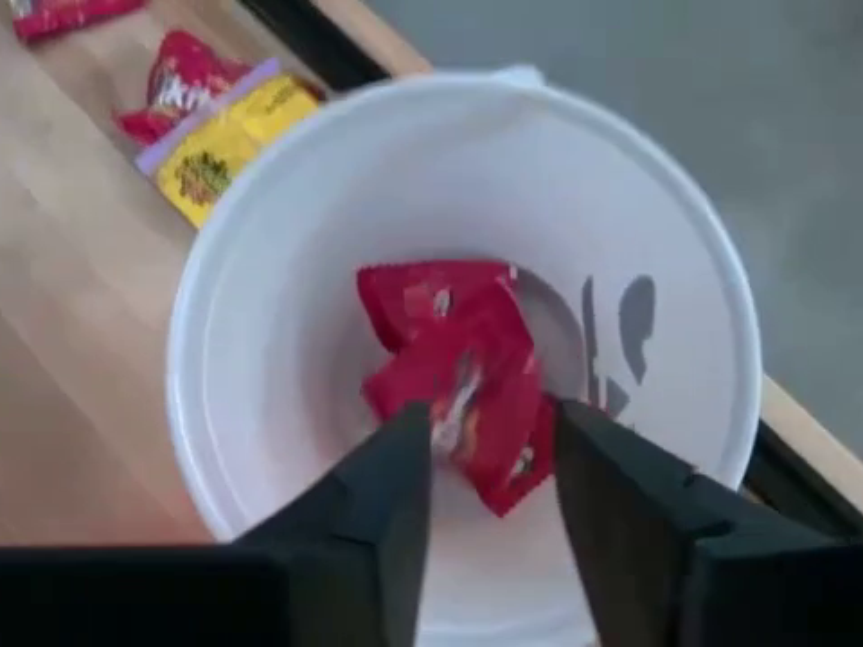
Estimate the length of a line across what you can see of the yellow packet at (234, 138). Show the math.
Real span ~ 8.0 cm
Edge pixels: (173, 202), (293, 78)
Span in pixels = sqrt((293 - 173)**2 + (202 - 78)**2) = 173 px
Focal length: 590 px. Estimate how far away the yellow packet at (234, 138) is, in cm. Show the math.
Distance from the camera = focal length * real span / span in pixels = 590 * 8.0 / 173 = 27.3 cm
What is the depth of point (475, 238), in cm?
23.0
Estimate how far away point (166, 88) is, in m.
0.272
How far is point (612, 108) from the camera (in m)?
1.243
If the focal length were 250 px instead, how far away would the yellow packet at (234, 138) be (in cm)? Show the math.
Distance from the camera = focal length * real span / span in pixels = 250 * 8.0 / 173 = 11.6 cm
